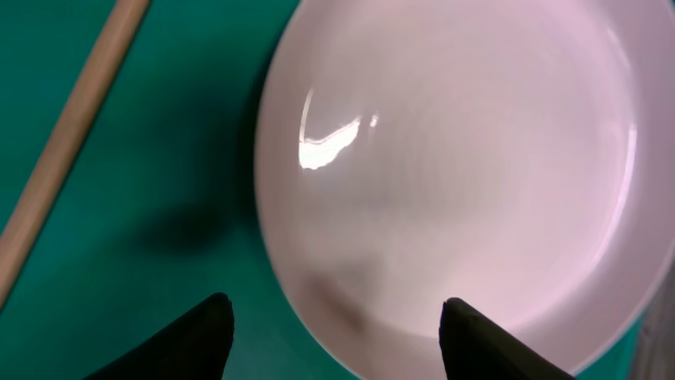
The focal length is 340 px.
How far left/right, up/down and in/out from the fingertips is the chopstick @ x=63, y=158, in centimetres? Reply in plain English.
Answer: Shift 8.9 cm left, 3.3 cm up and 3.3 cm forward.
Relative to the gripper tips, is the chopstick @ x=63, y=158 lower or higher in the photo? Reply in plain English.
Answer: In the photo, the chopstick @ x=63, y=158 appears higher than the gripper tips.
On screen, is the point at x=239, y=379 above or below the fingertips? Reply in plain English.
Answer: In the photo, the point at x=239, y=379 is below the fingertips.
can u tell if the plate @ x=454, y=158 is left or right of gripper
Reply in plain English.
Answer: Right!
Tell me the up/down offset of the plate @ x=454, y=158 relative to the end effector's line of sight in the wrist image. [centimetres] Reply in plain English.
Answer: Target offset 2.0 cm up.
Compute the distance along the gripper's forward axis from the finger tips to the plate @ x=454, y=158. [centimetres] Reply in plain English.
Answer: About 6.8 cm, forward only.
